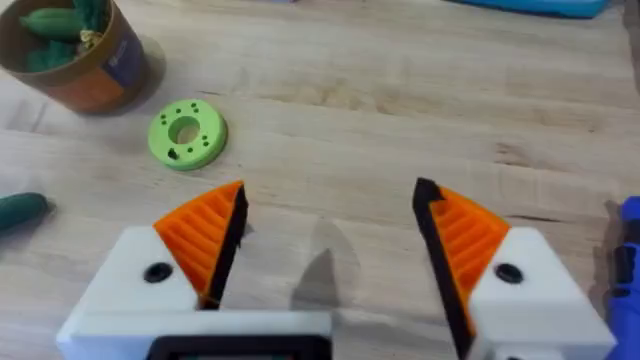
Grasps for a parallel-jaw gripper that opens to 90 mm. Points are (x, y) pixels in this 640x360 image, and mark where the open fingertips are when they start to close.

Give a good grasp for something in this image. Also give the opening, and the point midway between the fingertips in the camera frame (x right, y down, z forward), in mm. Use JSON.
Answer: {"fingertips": [[152, 166], [188, 138]], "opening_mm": 52, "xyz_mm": [-182, -27, 434]}

